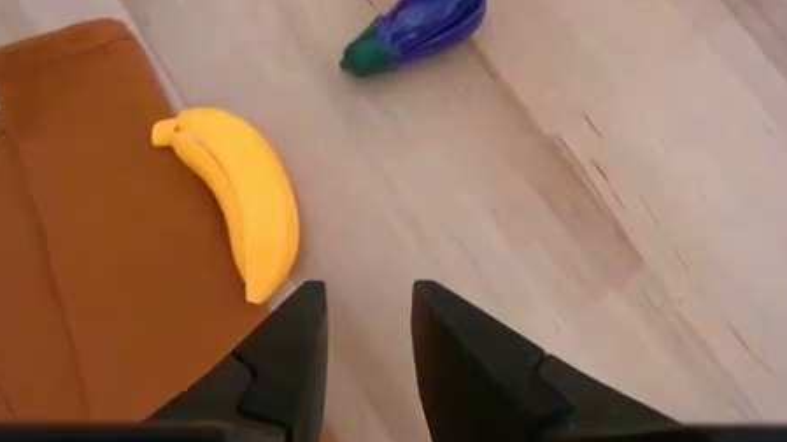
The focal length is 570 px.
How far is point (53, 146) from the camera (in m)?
0.278
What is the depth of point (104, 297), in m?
0.265
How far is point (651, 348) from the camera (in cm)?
25.2
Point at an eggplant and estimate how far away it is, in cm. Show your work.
Location: (435, 18)
Edges: (394, 7), (438, 52)
Apparent size = √((438 − 394)² + (52 − 7)²) = 63 px
True size ≈ 3.0 cm
Distance = focal length × true size / apparent size = 570 × 3.0 / 63 = 27.1 cm
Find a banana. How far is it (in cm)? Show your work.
Location: (212, 139)
Edges: (190, 110), (288, 272)
Apparent size = √((288 − 190)² + (272 − 110)²) = 189 px
True size ≈ 8.7 cm
Distance = focal length × true size / apparent size = 570 × 8.7 / 189 = 26.2 cm
